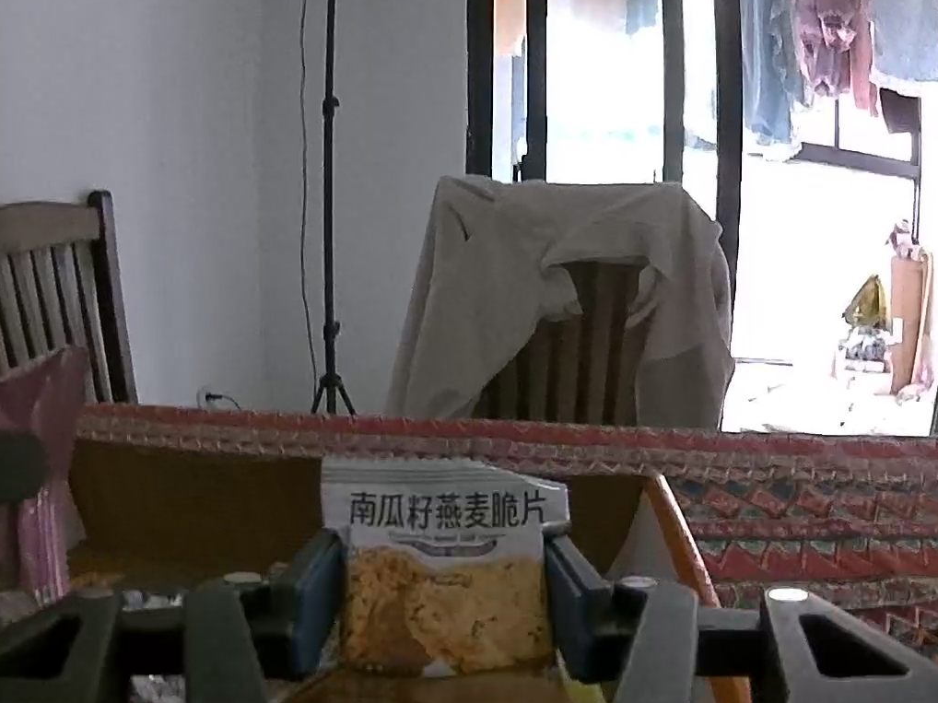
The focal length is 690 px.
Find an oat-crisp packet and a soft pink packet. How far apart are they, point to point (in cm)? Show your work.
Oat-crisp packet: pixel (447, 586), depth ≈ 12.4 cm
Soft pink packet: pixel (6, 553), depth ≈ 15.8 cm
Offset across the image ≈ 12.2 cm
Depth offset = 15.8 - 12.4 = 3.4 cm
Distance = sqrt(offset across the image^2 + depth offset^2) = sqrt(12.2^2 + 3.4^2) = 12.7 cm
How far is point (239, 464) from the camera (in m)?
0.337
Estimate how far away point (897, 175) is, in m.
3.063
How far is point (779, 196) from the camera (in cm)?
312.2
